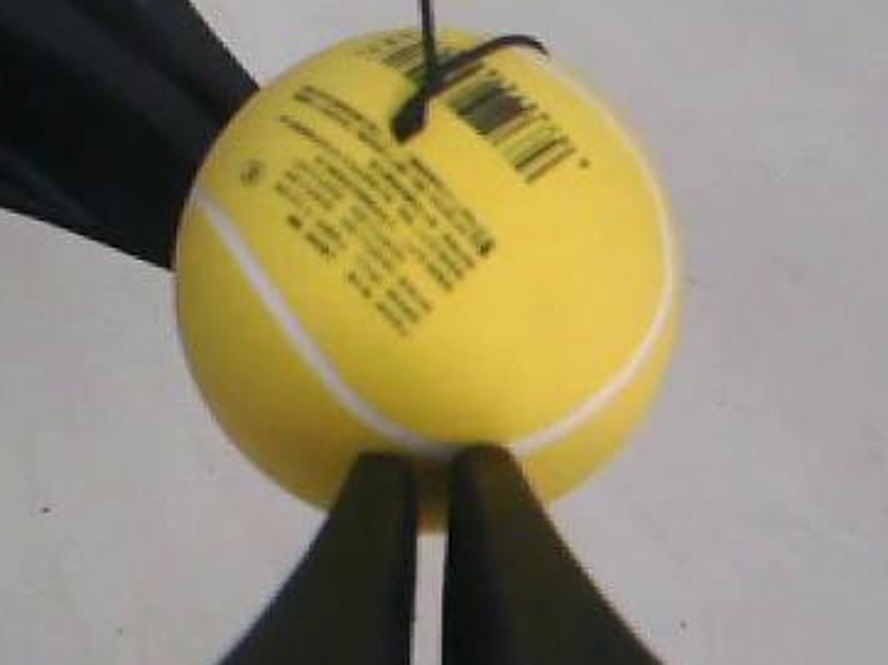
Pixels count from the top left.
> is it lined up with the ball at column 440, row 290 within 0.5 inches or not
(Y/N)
N
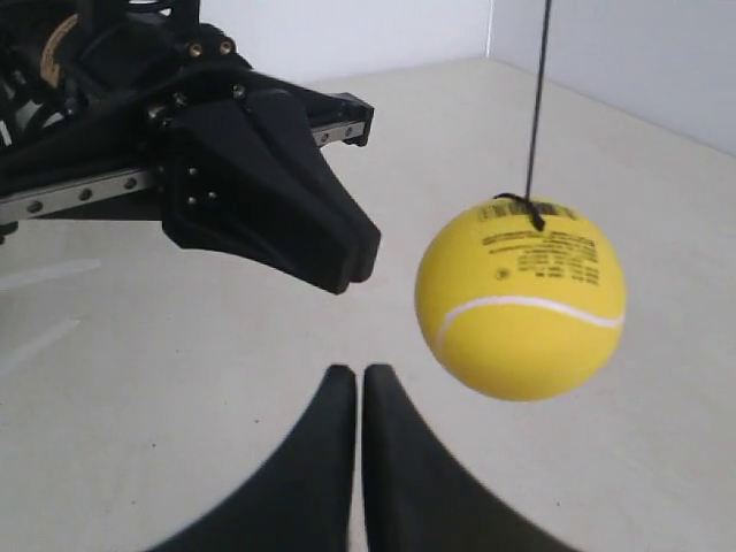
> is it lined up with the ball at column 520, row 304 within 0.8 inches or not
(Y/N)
N
